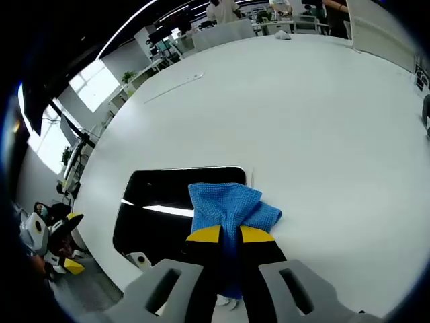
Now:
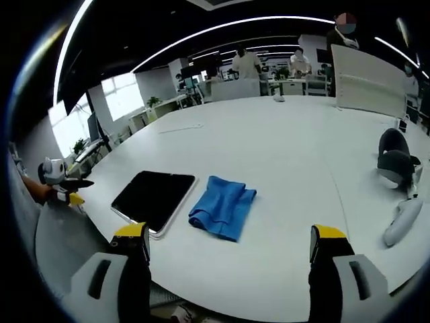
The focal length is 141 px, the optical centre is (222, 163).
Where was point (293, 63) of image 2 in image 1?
[274, 5]
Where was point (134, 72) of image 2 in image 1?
[99, 57]
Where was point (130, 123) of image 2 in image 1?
[110, 107]
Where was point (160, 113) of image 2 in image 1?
[138, 84]
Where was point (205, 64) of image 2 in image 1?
[175, 22]
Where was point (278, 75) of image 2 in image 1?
[260, 18]
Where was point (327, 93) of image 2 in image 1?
[320, 33]
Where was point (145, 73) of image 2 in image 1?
[112, 53]
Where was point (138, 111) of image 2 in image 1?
[115, 92]
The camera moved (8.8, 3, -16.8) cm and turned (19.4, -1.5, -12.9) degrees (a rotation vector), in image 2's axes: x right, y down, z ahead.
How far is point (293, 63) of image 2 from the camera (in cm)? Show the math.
In image 1: (274, 5)
Lens distortion: too large to triangulate
Depth ≈ 230.9 cm
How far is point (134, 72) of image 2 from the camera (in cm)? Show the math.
In image 1: (99, 57)
Lens distortion: too large to triangulate
Depth ≈ 399.7 cm
